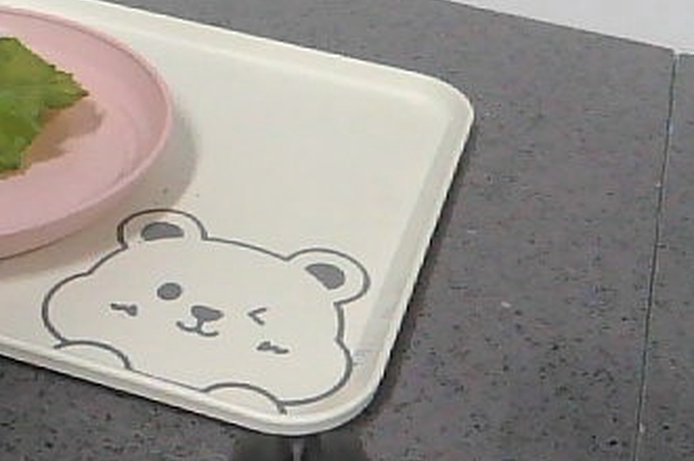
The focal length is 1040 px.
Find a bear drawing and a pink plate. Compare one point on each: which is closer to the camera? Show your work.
Bear drawing: at (189, 306), depth ~ 39.2 cm
Pink plate: at (97, 147), depth ~ 46.7 cm
Compare the depths: 39.2 < 46.7
Closer: bear drawing
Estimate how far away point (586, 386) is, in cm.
38.3
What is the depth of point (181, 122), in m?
0.501
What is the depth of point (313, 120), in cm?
51.9
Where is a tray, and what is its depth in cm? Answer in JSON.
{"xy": [242, 294], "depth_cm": 40.1}
